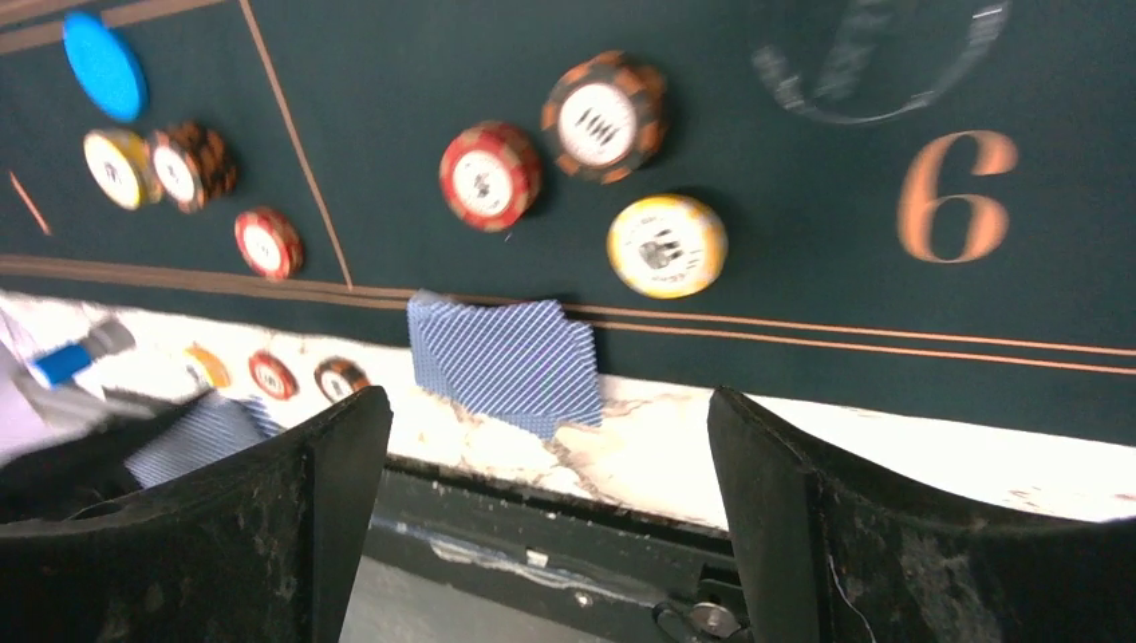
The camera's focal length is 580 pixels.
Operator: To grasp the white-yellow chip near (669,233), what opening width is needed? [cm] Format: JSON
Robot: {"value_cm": 4.4}
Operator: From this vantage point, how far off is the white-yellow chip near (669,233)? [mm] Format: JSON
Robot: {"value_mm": 210}
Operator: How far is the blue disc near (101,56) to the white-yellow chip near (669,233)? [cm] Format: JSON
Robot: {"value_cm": 32.1}
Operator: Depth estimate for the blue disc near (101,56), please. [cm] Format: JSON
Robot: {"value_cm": 30.6}
